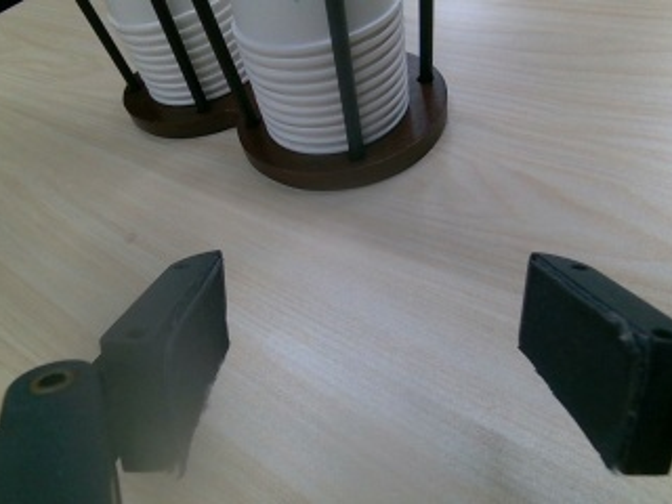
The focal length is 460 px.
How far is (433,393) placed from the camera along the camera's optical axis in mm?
144

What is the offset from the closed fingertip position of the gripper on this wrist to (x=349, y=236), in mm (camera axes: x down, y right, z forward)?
(-13, -2, 78)

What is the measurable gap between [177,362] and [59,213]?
207 mm

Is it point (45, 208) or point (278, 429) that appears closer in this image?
point (278, 429)

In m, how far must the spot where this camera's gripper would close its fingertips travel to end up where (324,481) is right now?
0.066

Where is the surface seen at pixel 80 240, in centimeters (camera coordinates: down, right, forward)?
(-0.6, -12.3, 21.9)

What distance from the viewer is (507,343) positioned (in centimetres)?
15.0

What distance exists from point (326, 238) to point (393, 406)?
0.076 meters

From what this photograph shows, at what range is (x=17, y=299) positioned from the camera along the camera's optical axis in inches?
7.96

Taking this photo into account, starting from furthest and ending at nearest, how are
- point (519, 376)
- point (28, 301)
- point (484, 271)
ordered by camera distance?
1. point (28, 301)
2. point (484, 271)
3. point (519, 376)

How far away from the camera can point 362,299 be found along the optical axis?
171 mm

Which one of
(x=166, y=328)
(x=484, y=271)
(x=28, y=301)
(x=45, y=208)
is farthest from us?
(x=45, y=208)

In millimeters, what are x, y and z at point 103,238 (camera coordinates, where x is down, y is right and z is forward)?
(-6, -111, 217)

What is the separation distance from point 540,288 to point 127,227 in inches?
7.54

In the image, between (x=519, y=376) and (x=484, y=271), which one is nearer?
(x=519, y=376)

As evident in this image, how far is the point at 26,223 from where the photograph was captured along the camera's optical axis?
235 mm

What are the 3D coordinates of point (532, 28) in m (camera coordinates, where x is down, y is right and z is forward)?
(-0.130, 0.114, 0.264)

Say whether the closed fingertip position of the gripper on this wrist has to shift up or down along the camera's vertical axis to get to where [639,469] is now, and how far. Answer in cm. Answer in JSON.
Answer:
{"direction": "down", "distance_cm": 2.8}

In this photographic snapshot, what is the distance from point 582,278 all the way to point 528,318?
16mm

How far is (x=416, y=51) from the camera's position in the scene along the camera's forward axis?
0.892 ft

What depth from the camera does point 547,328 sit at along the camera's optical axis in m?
0.090

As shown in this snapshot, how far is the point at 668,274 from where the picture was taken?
0.508ft

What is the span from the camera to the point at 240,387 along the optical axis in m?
0.157

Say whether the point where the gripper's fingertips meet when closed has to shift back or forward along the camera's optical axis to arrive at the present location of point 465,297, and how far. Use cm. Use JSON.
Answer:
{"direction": "forward", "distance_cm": 5.1}

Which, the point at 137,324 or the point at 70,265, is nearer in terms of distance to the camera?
the point at 137,324

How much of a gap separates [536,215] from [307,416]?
0.116 meters

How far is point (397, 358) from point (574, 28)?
222 millimetres
